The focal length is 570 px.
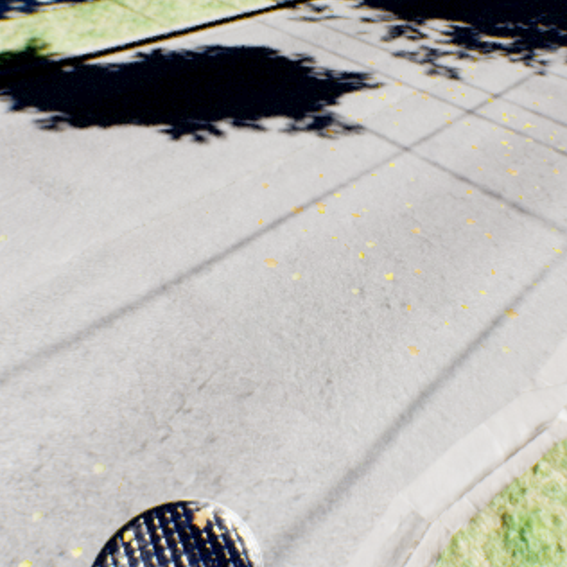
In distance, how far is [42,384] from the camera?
17.0 ft

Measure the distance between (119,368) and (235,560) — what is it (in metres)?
2.00

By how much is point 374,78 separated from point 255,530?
7981 mm

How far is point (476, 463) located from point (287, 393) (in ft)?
5.54

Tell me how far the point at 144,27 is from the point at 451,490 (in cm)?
979

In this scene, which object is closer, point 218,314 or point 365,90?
point 218,314

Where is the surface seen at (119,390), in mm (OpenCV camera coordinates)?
(-1371, 903, 5162)

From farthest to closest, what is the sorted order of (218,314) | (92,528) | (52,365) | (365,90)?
(365,90)
(218,314)
(52,365)
(92,528)

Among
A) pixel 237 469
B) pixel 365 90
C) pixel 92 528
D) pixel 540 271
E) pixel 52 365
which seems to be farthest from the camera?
pixel 365 90

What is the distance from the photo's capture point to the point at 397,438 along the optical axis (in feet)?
15.8

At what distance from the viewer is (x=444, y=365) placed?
5.34 meters

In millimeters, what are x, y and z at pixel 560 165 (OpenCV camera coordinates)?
(4074, -1720, 7926)

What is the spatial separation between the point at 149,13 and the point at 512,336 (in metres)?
9.54

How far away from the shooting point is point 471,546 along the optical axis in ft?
13.4

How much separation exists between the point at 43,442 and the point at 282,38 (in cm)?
885

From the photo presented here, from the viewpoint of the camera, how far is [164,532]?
4294 mm

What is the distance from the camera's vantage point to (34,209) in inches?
274

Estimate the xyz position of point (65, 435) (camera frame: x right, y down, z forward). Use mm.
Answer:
(-1697, 1193, 4856)

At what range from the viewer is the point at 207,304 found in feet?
19.4

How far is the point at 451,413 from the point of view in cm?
496

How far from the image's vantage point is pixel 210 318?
5.77 meters

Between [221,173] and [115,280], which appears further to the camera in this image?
[221,173]
